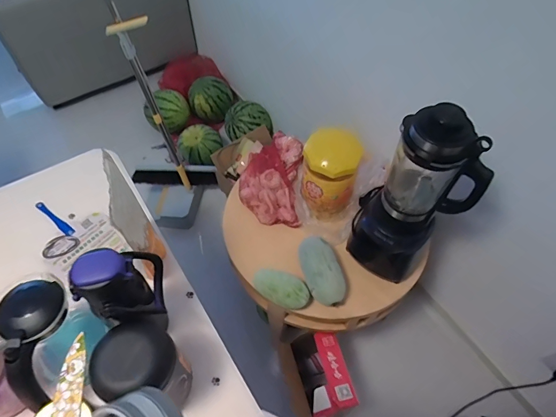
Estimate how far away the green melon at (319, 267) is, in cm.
97.2
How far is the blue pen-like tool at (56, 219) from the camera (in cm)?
81.4
